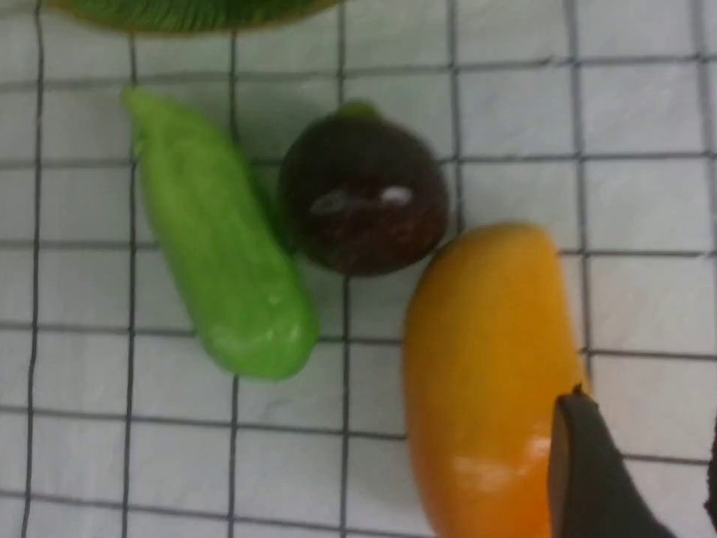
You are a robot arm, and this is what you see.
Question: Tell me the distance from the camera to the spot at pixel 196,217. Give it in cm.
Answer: 25

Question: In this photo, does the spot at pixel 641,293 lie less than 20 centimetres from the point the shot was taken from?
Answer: Nope

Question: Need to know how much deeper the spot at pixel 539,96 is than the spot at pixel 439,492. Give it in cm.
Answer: 7

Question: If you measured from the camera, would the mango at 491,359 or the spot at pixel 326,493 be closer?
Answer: mango at 491,359

